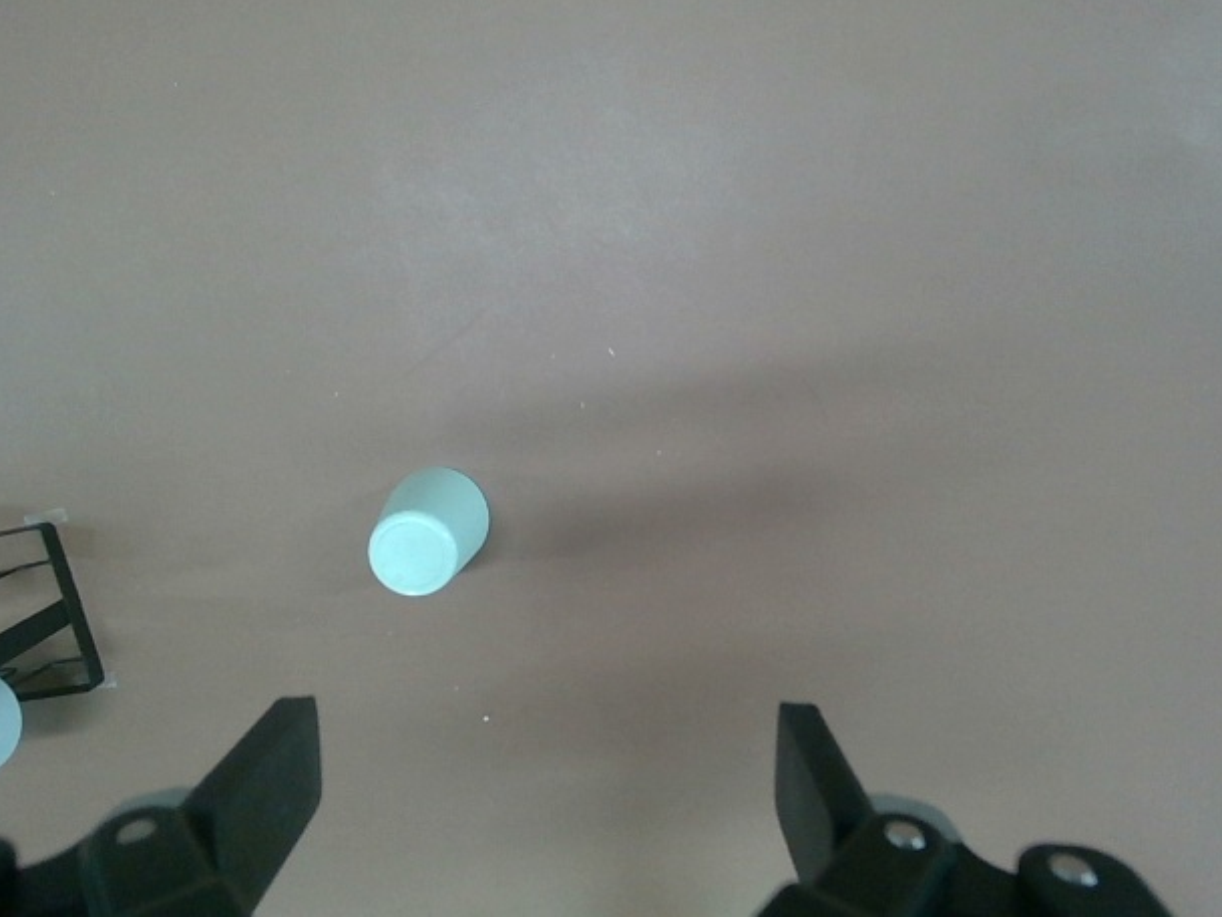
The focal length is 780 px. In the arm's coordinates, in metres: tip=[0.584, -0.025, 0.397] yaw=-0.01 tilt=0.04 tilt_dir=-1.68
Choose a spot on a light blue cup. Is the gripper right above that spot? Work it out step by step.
Light blue cup: at (435, 519)
Spot straight below the gripper: (589, 432)
Offset right in the image ≈ -0.096 m
Offset up in the image ≈ -0.041 m
Image right, in the arm's axes = (cos(yaw), sin(yaw)) = (cos(-0.01), sin(-0.01)) = (1.000, -0.010)
Image up, in the arm's axes = (-sin(yaw), cos(yaw)) = (0.010, 1.000)
Move = offset right × image right + offset up × image up = -0.096 × (1.000, -0.010) + (-0.041) × (0.010, 1.000) = (-0.096, -0.040) m
New position = tip + move = (0.584, -0.025) + (-0.096, -0.040) = (0.488, -0.065) m
Length of the move = √((-0.096)² + (-0.040)²) = 0.104 m
Lined up (within 0.02 m)? 0.104 ≥ 0.02, so no
